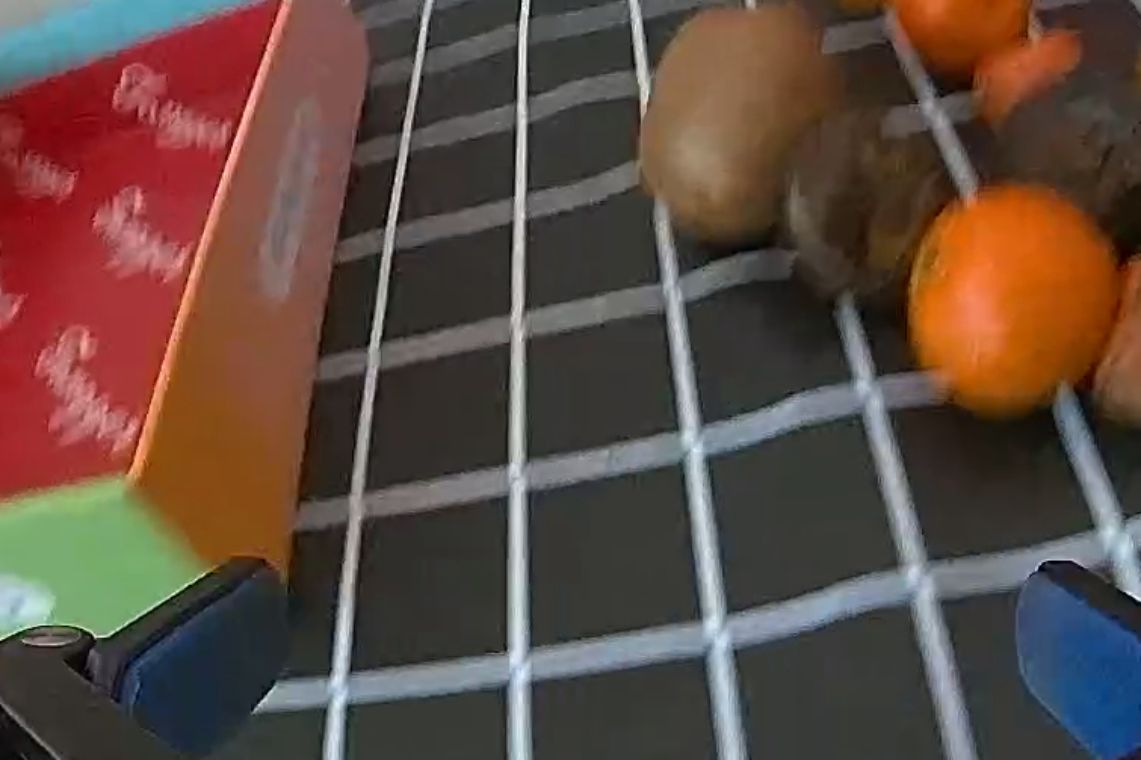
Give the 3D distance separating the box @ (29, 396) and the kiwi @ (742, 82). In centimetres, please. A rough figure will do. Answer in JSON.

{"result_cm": 23}

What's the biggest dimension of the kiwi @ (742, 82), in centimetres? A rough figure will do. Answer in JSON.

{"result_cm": 6}

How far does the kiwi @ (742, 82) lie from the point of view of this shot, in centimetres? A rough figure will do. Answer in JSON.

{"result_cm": 25}

